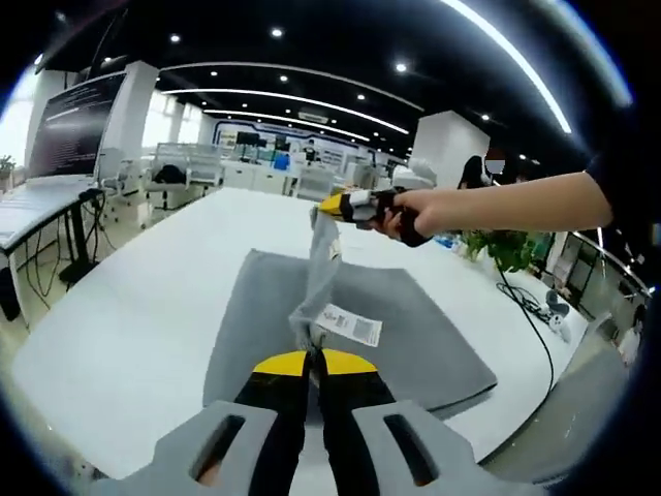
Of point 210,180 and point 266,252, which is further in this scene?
point 210,180

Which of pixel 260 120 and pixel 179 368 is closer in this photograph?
pixel 179 368

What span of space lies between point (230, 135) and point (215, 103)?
1.282 meters

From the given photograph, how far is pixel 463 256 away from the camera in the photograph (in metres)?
0.907

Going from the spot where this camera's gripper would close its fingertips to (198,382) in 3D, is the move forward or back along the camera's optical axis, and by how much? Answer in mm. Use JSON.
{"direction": "forward", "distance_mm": 31}

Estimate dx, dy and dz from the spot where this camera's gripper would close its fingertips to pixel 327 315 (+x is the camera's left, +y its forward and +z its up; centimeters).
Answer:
(-0.9, 18.5, -4.3)

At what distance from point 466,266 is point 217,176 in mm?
2776

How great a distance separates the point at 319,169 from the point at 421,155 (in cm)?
212.1

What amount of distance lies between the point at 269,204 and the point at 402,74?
3327mm

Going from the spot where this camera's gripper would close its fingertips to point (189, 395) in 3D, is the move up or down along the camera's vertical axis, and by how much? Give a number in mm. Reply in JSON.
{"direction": "down", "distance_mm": 81}

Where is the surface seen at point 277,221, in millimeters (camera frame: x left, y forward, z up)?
(147, 682, 94)

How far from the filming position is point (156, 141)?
139.31 inches

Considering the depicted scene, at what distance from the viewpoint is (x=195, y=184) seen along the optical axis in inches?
90.39

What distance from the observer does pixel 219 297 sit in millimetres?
283

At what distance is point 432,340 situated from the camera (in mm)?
298

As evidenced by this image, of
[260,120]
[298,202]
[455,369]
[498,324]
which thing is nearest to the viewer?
[455,369]

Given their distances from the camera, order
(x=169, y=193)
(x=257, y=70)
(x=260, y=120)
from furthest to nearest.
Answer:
(x=260, y=120), (x=257, y=70), (x=169, y=193)

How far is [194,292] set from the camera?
0.897 feet

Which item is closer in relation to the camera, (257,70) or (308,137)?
(257,70)

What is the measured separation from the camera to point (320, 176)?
9.288 feet

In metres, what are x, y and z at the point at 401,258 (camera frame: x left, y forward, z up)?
(-0.236, 0.640, -0.023)

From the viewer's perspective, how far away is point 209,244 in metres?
0.423

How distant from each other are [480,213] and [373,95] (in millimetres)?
4731

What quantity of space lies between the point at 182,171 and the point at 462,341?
9.160ft

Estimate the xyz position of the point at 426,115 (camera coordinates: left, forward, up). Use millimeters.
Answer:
(-2049, 3411, 2722)

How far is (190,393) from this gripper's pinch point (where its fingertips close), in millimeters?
145

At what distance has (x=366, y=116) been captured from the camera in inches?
180.92
